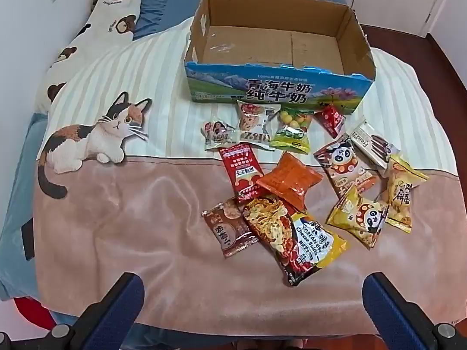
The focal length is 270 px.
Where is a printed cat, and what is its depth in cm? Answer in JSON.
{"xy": [95, 136], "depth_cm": 42.8}
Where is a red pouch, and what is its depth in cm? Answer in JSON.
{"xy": [240, 171], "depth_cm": 43.4}
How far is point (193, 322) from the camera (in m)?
0.350
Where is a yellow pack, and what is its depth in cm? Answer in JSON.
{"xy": [402, 192], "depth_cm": 39.9}
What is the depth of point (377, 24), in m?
1.269
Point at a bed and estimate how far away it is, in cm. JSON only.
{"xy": [174, 274], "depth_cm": 37.6}
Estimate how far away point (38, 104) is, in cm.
70.8
